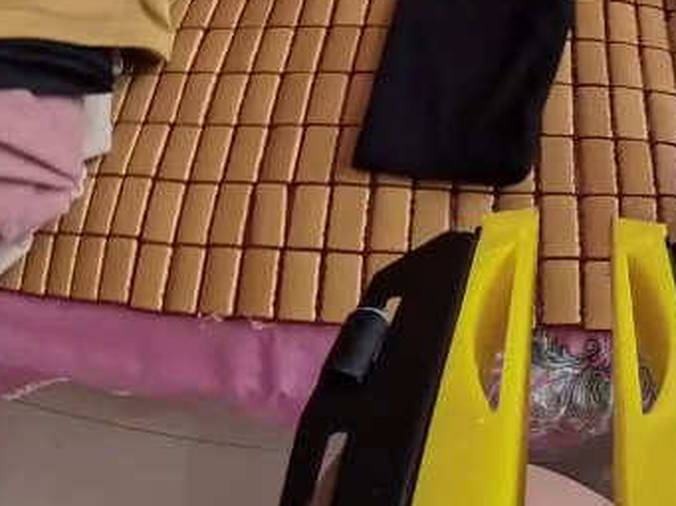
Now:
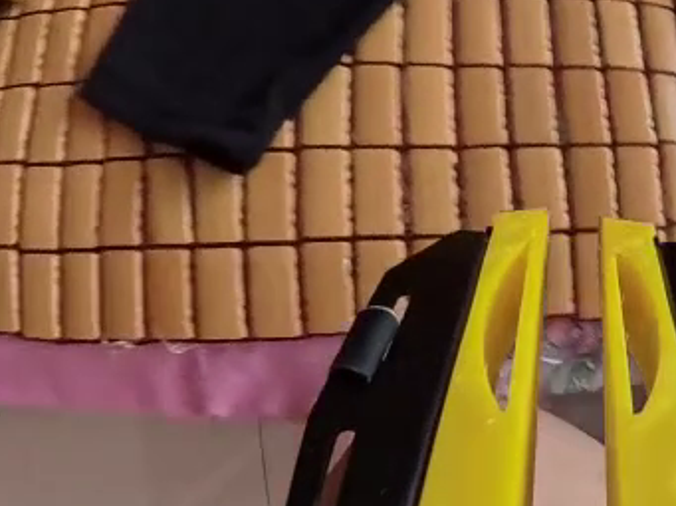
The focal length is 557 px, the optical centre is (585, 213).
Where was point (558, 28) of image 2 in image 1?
[579, 108]
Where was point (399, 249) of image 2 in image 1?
hidden
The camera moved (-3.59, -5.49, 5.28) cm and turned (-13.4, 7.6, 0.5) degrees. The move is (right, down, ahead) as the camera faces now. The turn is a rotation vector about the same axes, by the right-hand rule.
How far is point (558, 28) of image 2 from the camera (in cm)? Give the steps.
In image 1: (579, 108)
Lens distortion: small
Without the rotation = (579, 108) rotated by (13.4, -7.6, -0.5) degrees = (499, -38)
Disparity in y = -38 - 28 = -66 px
Pixels from centre = -38 - 213 = -251 px
Depth = (focal length * move down - pixels from centre * move ahead) / disparity = (557 * (-5.49) - (-251) * 5.28) / (-66) = (-3057.93 - (-1325.28)) / (-66) = -1732.65 / (-66) = 26.3 cm
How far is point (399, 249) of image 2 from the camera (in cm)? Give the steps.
In image 1: hidden, so can't triangulate
Depth by eye ~ 23.0 cm
